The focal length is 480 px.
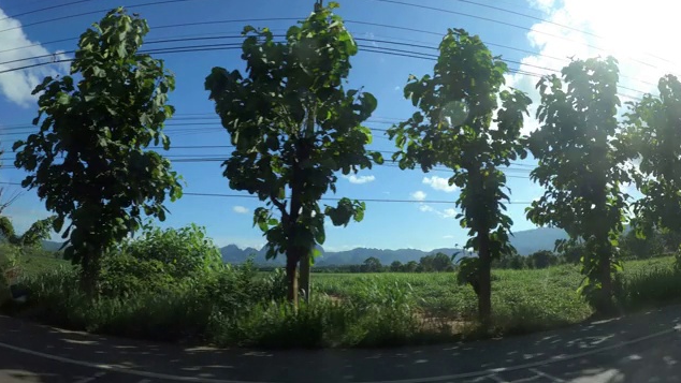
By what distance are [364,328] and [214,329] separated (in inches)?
104

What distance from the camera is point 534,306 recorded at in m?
10.6

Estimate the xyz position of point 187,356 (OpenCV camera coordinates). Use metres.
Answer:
(-2.31, 2.49, 7.20)

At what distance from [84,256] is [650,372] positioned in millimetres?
10123

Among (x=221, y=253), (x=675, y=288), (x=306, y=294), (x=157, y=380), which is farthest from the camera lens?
(x=221, y=253)

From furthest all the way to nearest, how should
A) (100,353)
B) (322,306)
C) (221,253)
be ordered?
1. (221,253)
2. (322,306)
3. (100,353)

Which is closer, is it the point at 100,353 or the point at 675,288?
the point at 100,353

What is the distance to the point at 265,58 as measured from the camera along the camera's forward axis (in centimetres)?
860

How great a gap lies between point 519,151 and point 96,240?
920cm

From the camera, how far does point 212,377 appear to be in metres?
6.05

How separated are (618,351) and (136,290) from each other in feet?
32.2

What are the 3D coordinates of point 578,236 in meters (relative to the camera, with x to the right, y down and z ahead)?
(6.05, 1.15, 12.16)

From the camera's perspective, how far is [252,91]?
8.58 metres

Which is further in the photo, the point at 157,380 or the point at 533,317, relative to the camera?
the point at 533,317

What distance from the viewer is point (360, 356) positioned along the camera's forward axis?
740 centimetres

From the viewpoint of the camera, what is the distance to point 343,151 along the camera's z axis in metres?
9.45

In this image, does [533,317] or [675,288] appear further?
[675,288]

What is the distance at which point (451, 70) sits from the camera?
33.1ft

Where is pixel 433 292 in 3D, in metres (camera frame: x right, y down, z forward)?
(3.94, 4.29, 20.29)

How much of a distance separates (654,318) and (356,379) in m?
7.37

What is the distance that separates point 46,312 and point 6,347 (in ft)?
8.70

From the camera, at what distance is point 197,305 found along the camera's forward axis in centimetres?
904

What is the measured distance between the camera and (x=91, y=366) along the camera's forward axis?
6253 millimetres
